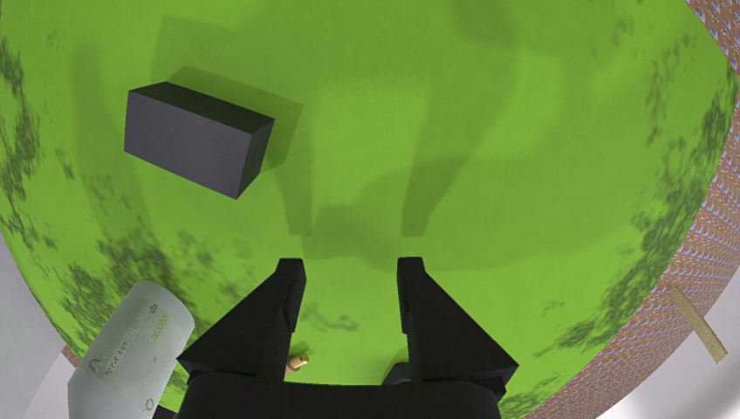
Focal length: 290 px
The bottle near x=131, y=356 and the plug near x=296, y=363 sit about 10.7 centimetres from each other.
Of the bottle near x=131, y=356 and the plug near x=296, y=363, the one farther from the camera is the plug.
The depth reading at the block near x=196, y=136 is 8.4 centimetres.
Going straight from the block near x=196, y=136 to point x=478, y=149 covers 10.5 centimetres.
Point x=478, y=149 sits 11.0 centimetres from the camera.
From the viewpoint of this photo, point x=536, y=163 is 11.2 centimetres away.
